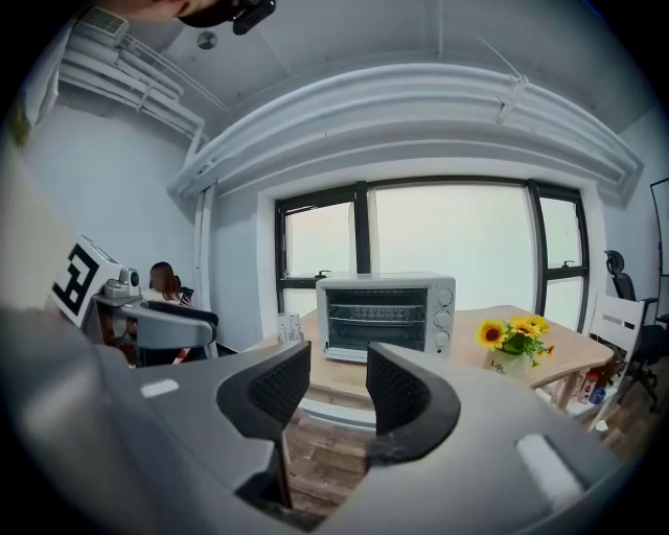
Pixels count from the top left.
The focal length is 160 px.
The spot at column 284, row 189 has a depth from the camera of 53.1 inches.
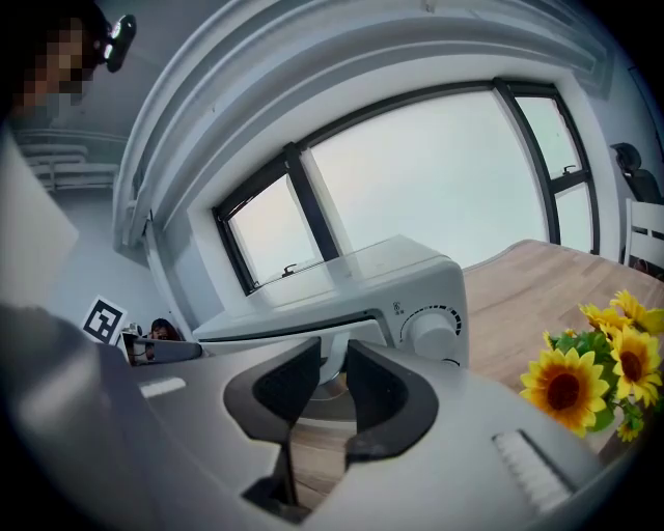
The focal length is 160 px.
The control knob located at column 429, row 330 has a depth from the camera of 4.1 inches.
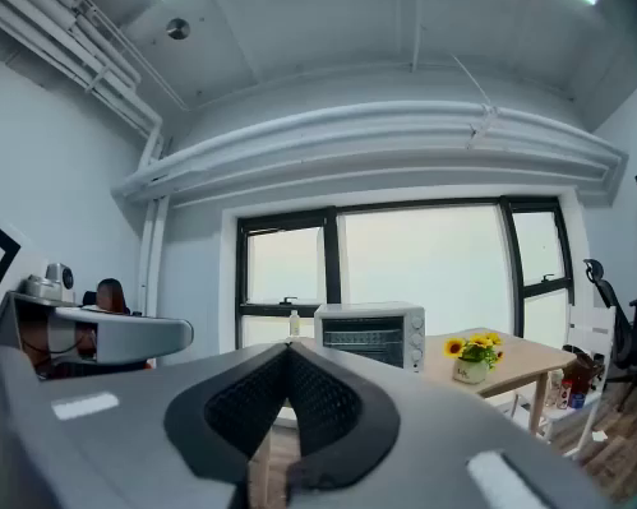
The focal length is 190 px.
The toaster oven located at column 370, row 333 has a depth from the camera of 28.4 inches.
